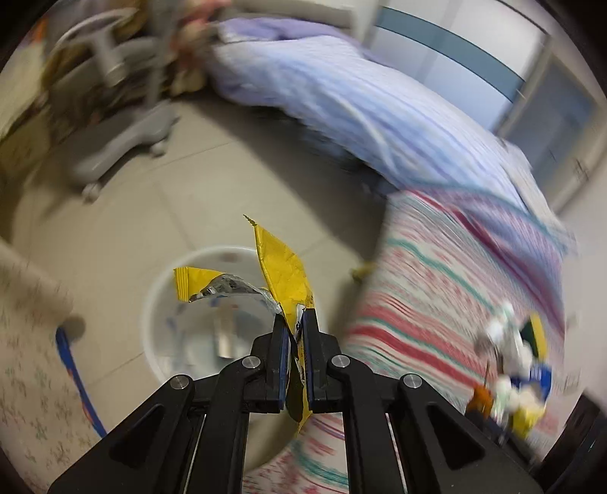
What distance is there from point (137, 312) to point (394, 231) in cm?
58.4

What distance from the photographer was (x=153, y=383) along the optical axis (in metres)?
0.39

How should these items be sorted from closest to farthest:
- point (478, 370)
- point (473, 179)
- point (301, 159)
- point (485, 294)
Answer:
point (478, 370) → point (485, 294) → point (473, 179) → point (301, 159)

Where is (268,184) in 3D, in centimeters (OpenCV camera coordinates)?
(-10.0, -24.9, 78.2)

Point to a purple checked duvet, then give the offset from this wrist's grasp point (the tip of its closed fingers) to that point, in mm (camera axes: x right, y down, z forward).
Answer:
[360, 102], offset (170, -445, 376)

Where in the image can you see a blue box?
(539, 376)

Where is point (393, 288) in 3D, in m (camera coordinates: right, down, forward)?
(0.122, 0.041, 0.277)

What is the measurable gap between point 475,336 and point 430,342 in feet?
0.33

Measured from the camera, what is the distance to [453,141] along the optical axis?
421 millimetres

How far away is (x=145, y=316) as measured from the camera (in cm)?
19.2

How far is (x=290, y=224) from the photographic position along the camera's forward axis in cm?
71.2

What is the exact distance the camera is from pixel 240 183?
0.76 metres

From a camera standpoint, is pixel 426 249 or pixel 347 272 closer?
pixel 426 249

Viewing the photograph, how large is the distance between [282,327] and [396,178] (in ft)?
1.77

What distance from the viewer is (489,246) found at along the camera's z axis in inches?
14.42

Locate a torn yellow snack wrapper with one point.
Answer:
(283,273)

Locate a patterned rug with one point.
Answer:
[34, 380]

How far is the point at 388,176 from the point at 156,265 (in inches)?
25.52

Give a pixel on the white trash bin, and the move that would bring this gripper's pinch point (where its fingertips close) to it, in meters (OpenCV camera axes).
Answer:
(167, 281), offset (-0.137, -0.009, 0.088)

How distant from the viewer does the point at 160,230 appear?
23.17 inches

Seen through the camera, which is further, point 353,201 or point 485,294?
point 353,201

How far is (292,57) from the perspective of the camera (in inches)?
23.04
